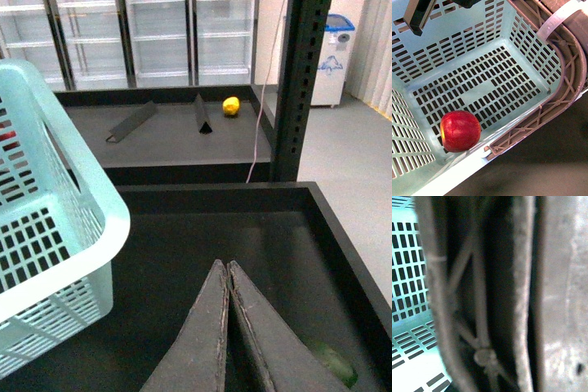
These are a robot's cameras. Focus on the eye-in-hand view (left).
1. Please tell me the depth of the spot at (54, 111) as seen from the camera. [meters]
0.305
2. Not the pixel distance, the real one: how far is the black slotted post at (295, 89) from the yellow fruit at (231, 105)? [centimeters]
63.0
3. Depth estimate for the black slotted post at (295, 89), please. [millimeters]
658
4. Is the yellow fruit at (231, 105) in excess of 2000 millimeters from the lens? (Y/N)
N.
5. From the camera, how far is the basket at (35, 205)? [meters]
0.450
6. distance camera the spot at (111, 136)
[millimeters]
1160
